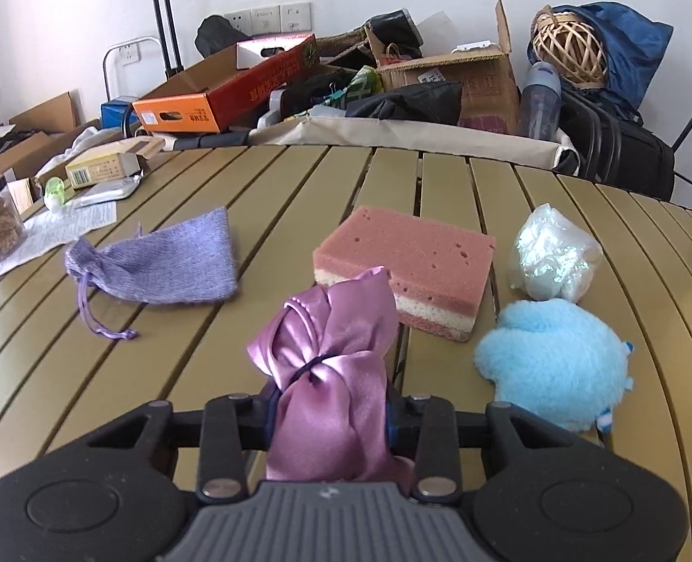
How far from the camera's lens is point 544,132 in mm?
482

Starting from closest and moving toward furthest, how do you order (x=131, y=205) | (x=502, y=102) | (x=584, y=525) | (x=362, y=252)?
(x=584, y=525), (x=362, y=252), (x=131, y=205), (x=502, y=102)

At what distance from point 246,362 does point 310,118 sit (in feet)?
1.354

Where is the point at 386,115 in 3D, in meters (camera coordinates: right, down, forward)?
(0.056, -0.223, 0.459)

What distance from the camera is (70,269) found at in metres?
0.219

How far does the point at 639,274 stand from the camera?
246mm

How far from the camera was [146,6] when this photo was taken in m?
0.795

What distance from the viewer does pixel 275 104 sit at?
59.1 centimetres

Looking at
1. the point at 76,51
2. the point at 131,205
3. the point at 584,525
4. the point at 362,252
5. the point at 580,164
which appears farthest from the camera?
the point at 76,51

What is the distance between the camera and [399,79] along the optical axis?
1.843 feet

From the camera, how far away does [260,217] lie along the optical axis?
32.2 centimetres

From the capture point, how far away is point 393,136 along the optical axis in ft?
1.543

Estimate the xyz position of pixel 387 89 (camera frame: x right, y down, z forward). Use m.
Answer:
(0.076, -0.345, 0.598)

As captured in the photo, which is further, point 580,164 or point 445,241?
point 580,164

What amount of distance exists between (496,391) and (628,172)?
453 millimetres

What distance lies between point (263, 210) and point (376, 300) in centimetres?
22.0

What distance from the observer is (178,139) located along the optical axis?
58.1 centimetres

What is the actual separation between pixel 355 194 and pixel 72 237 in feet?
1.028

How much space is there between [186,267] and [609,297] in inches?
12.54

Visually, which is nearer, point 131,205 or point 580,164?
point 131,205

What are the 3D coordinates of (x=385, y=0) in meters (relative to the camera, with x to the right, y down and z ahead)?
(0.111, -0.729, 0.747)

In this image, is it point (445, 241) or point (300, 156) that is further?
point (300, 156)

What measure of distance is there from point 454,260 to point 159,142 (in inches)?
18.00
